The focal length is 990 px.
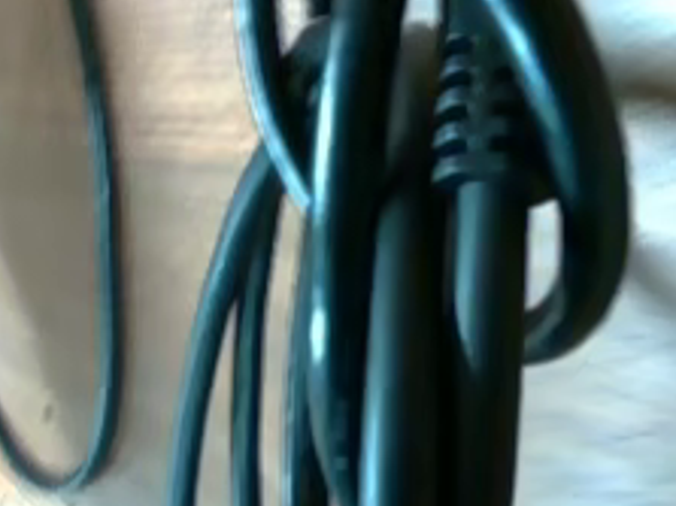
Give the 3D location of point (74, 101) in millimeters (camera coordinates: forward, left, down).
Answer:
(259, 66, -38)

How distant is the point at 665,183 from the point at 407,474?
0.059 metres

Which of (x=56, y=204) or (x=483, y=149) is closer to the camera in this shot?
(x=483, y=149)

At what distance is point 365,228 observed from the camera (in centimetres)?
7.7

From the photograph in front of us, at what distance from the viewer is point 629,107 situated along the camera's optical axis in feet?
0.375

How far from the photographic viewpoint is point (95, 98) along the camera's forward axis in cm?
24.3

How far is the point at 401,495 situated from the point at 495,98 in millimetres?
30

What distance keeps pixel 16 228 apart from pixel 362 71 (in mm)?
259

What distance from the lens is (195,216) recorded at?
0.698ft

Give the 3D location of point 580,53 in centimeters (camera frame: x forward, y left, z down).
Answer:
(6.7, -1.7, -1.4)

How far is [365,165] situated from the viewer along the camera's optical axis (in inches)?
3.03

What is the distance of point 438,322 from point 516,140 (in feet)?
0.048

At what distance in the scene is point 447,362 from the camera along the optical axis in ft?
0.235

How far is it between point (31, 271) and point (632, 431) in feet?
0.750

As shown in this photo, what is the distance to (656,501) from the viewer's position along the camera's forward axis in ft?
0.389

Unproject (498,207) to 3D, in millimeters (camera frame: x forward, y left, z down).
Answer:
(72, -12, -3)

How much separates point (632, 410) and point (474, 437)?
5.7 centimetres

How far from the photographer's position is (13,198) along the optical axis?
314 millimetres

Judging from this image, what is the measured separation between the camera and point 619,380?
0.121m
